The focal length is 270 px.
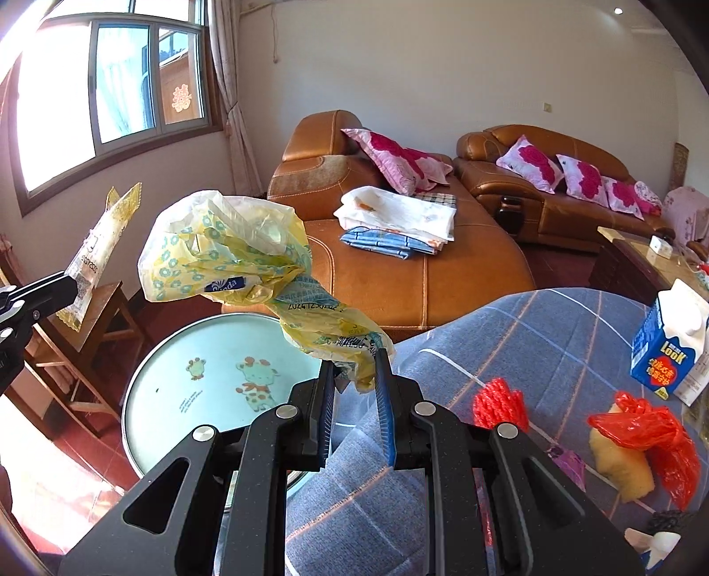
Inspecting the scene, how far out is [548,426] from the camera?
0.15 metres

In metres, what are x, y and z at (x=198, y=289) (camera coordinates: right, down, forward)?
(-0.060, 0.000, 0.096)

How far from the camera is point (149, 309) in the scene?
51.78 inches

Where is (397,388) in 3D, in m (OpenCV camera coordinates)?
(0.016, 0.034, 0.090)

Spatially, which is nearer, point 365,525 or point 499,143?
point 365,525

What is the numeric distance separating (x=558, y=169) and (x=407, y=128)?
132.3 cm

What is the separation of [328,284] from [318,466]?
2.280 feet

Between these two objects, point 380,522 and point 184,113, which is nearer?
point 380,522

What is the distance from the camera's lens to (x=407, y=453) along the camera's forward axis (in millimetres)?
64

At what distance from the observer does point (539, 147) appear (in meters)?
1.60

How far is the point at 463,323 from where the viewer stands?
24.4 cm

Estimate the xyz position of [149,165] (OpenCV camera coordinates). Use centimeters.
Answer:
(-123.3, -76.7, 121.4)

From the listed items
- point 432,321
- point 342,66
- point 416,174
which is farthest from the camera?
point 342,66

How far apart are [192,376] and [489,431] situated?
1.082ft

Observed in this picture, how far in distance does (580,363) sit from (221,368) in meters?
0.40

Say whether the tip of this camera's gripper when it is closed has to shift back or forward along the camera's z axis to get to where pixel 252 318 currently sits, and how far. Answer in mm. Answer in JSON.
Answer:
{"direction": "forward", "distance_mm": 158}

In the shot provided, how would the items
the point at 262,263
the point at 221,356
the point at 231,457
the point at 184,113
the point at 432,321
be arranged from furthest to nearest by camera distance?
1. the point at 184,113
2. the point at 432,321
3. the point at 221,356
4. the point at 262,263
5. the point at 231,457

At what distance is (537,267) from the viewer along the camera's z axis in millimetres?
1367

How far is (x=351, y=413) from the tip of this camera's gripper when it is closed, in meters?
0.09

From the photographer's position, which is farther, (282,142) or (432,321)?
(282,142)

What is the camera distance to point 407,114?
196.8 cm

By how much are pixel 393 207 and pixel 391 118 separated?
5.263 ft

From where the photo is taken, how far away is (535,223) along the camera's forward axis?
1425 millimetres

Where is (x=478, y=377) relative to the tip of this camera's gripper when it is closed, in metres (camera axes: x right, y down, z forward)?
(0.099, 0.031, 0.060)

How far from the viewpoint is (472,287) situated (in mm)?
696

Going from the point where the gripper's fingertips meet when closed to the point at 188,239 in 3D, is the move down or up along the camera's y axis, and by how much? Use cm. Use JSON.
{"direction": "up", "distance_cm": 5.6}

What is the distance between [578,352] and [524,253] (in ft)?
5.31
